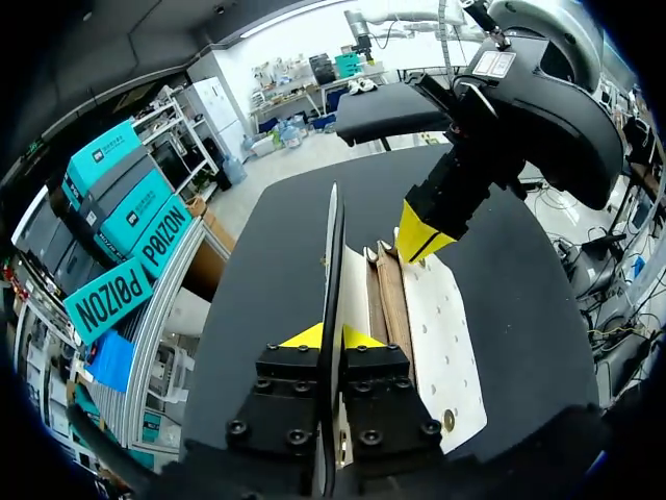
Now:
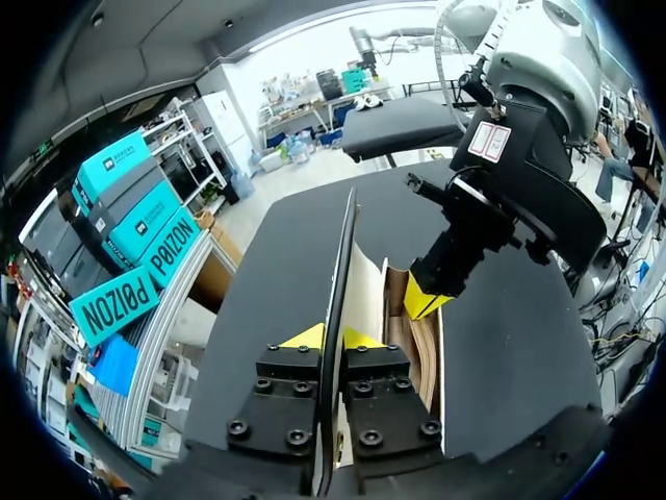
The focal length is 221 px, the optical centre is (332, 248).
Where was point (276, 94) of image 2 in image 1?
[268, 79]
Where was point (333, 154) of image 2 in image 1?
[326, 138]
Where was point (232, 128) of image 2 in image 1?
[224, 114]
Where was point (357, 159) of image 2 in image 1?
[351, 143]
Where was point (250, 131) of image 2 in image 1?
[242, 117]
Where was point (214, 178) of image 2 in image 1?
[206, 165]
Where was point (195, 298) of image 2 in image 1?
[188, 287]
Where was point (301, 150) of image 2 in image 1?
[293, 135]
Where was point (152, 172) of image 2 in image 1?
[142, 161]
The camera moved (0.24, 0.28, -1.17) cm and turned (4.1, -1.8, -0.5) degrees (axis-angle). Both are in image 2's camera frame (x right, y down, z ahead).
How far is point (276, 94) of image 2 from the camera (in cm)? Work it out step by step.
Same point in image 1: (268, 79)
Lens distortion: too large to triangulate
Depth ~ 399.3 cm
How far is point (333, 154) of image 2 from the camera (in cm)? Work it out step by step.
Same point in image 1: (326, 138)
Lens distortion: too large to triangulate
Depth ~ 347.8 cm
